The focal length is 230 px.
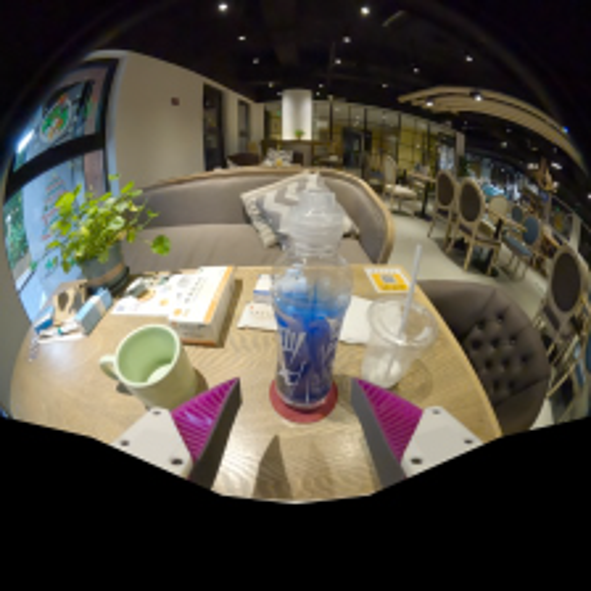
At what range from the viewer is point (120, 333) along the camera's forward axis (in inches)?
13.60

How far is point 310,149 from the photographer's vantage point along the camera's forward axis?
395.6cm

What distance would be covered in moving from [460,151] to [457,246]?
4.016 m

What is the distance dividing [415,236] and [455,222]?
2.144 ft

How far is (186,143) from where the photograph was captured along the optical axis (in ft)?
7.358

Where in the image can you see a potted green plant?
(101, 230)

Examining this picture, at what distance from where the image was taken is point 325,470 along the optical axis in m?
0.199

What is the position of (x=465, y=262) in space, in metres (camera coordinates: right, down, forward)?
(1.873, -0.352, 2.029)

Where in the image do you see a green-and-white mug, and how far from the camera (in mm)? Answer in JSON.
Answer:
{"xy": [149, 360], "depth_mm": 275}

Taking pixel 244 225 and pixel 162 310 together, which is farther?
pixel 244 225

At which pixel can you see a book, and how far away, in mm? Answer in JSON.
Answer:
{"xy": [170, 299], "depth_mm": 437}

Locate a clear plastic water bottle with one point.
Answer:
[307,312]

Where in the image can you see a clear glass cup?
(394, 339)

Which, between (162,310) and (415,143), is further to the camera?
(415,143)

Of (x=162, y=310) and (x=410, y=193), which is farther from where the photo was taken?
(x=410, y=193)

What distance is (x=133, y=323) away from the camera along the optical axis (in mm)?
372

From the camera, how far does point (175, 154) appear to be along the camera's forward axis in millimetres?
2059

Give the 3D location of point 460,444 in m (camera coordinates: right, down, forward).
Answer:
(0.065, 0.060, 0.057)

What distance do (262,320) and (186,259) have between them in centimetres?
81.0

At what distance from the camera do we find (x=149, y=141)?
148.7 centimetres

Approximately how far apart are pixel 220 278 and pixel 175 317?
120 mm

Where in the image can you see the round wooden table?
(106,386)

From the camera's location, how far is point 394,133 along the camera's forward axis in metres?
4.538
